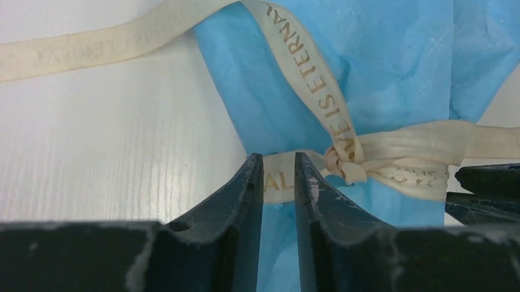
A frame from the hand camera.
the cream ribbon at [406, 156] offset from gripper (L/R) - Right by 6 cm.
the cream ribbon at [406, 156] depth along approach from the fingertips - 1 cm.
